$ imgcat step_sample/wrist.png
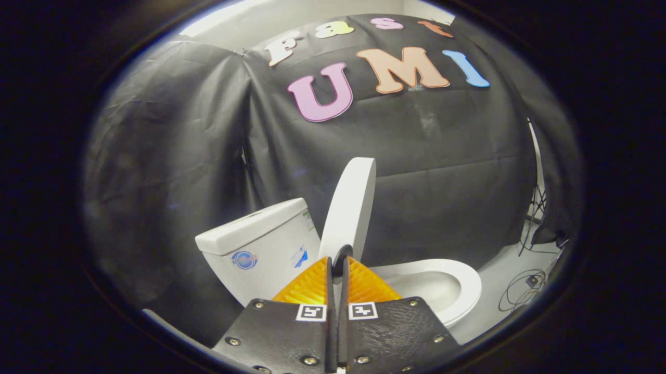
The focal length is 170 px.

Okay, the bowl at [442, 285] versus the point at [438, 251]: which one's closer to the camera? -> the bowl at [442, 285]
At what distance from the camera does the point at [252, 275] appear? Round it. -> 25 centimeters
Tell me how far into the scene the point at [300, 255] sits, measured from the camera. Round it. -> 39 centimeters
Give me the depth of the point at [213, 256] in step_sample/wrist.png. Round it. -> 23 centimeters
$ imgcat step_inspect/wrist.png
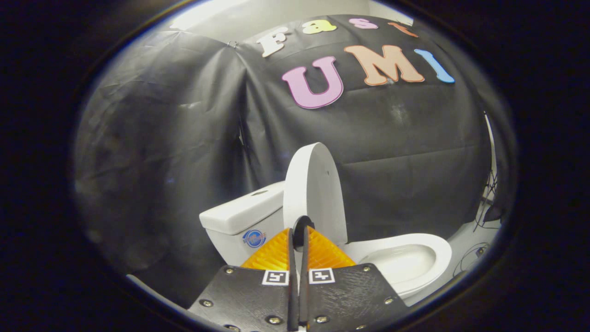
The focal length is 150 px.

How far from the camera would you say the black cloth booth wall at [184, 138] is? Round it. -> 43 centimeters
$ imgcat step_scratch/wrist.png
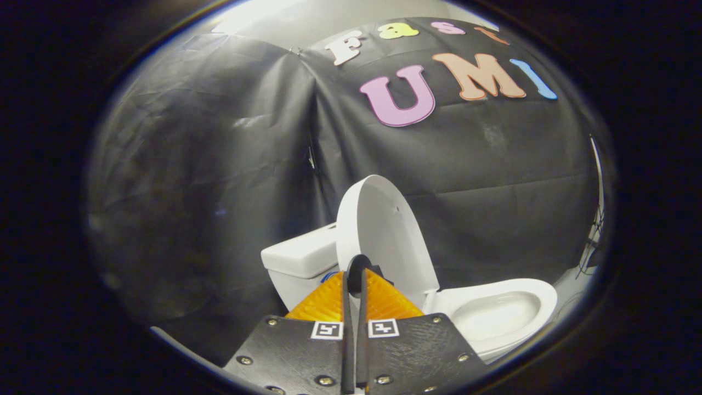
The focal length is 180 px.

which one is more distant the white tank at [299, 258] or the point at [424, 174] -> the point at [424, 174]
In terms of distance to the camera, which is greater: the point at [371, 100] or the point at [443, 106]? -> the point at [371, 100]
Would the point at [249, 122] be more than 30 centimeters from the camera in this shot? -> yes
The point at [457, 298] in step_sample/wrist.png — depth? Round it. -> 26 centimeters
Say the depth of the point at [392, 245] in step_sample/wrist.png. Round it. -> 70 centimeters
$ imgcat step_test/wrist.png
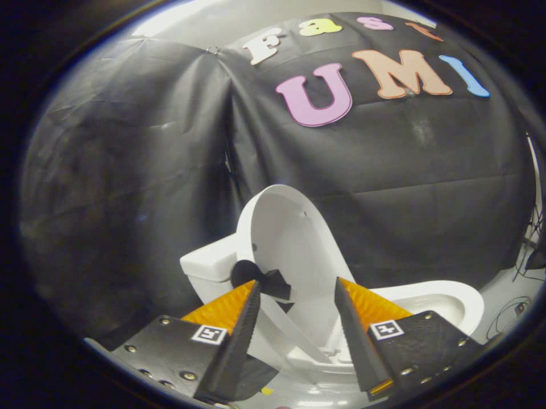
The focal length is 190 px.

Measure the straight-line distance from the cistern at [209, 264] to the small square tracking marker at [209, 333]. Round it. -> 18 centimeters
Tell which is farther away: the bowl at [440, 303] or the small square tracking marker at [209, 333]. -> the bowl
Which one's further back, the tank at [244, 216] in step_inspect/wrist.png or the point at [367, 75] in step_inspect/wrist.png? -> the point at [367, 75] in step_inspect/wrist.png
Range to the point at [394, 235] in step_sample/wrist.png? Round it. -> 69 centimeters
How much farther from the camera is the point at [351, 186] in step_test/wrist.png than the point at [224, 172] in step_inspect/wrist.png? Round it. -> 9 centimeters
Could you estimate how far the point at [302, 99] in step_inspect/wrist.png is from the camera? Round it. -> 71 centimeters
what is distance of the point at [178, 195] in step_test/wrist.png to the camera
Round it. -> 53 centimeters
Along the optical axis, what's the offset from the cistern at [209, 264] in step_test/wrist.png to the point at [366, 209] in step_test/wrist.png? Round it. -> 40 centimeters
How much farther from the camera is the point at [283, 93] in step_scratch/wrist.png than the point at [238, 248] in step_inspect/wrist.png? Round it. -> 36 centimeters
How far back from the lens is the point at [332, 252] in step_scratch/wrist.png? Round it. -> 22 centimeters
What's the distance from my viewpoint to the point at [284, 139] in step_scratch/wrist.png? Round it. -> 55 centimeters
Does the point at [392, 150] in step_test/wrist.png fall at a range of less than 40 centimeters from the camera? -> no
